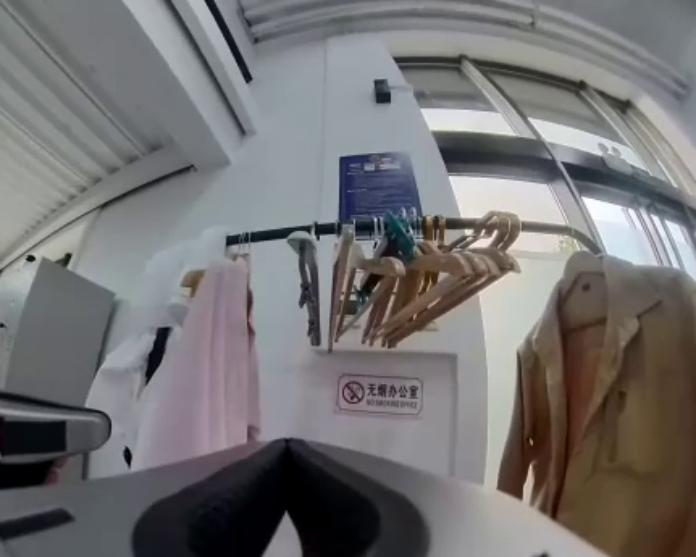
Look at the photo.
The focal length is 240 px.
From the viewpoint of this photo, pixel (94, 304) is 73.1 cm away.
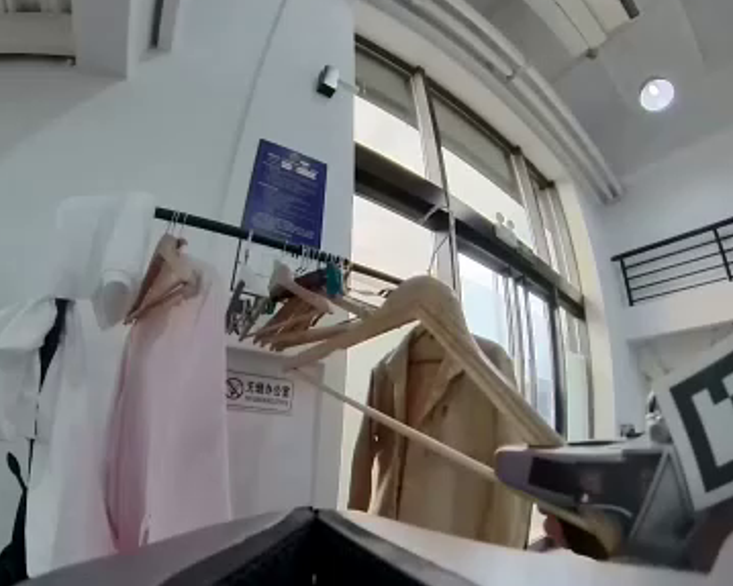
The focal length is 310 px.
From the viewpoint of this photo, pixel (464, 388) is 76.1 cm away.
